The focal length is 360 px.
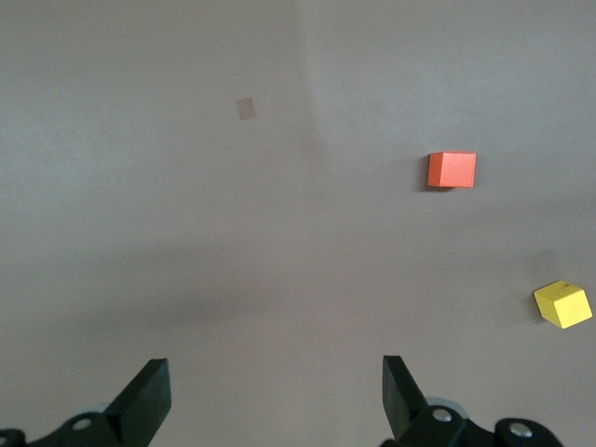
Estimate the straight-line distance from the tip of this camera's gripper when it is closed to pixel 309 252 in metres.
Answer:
0.405

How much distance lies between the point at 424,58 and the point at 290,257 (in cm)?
35.8

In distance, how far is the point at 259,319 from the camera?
0.583 m

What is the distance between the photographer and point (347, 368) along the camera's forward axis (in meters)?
0.601

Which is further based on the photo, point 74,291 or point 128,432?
point 74,291

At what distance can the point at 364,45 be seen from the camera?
521mm

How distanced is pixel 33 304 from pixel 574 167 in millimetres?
878

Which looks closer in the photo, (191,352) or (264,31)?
(264,31)

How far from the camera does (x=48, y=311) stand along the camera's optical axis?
1.874ft

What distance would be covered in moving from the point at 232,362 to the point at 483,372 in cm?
42.5

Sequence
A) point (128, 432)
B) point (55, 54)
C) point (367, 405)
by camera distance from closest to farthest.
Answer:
point (128, 432), point (55, 54), point (367, 405)

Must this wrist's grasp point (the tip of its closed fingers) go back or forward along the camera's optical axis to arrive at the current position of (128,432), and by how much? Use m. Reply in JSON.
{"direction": "back", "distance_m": 0.048}

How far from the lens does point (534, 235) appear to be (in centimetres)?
57.3

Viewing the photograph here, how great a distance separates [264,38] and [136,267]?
39.5 centimetres

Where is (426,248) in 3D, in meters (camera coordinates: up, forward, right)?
(-0.033, 0.572, 0.198)

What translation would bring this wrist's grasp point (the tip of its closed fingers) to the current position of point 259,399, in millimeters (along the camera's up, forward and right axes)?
(-227, 441, -60)

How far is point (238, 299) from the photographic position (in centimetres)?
57.6

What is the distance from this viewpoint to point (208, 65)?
51.9 cm

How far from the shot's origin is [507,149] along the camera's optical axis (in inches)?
21.67

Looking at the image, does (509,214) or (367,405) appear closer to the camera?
(509,214)

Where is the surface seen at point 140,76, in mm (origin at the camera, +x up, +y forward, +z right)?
(218, 519, -233)

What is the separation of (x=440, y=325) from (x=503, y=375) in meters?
0.148

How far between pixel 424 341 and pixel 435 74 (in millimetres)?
421

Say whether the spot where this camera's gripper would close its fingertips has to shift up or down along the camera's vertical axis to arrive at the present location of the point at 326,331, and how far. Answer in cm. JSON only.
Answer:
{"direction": "down", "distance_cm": 10.7}

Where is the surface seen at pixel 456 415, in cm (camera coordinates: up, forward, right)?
(-5.4, 10.3, 4.5)

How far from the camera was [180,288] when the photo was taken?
57.1 cm

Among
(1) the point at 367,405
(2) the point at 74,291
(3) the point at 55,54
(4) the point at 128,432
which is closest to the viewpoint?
(4) the point at 128,432
